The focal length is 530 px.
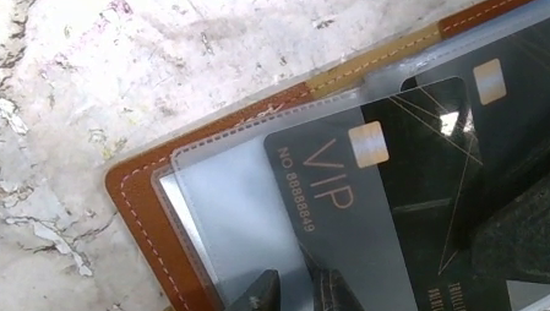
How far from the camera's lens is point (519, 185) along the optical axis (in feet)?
0.461

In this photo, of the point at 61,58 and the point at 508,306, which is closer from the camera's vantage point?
the point at 61,58

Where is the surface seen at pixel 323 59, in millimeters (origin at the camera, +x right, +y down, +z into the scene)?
(14, -26, 150)

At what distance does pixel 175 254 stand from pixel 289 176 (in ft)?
0.121

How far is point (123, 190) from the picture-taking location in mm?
139

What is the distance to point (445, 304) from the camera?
0.150 meters

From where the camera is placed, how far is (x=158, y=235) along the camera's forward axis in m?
0.142

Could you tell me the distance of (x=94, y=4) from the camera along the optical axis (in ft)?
0.438

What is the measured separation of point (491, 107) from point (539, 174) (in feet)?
0.079

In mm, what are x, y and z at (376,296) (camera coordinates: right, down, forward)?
(29, 41, 148)

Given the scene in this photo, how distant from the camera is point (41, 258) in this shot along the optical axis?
13.8 centimetres

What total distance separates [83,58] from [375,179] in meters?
0.079

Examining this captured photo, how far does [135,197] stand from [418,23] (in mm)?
93

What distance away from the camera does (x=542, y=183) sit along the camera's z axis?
0.121 meters

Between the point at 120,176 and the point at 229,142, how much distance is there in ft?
0.095

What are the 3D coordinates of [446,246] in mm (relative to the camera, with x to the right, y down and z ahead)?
(50, 26, 148)

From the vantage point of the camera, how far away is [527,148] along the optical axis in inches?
6.05

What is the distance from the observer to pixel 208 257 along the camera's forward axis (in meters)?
0.144

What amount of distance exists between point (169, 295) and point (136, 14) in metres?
0.073
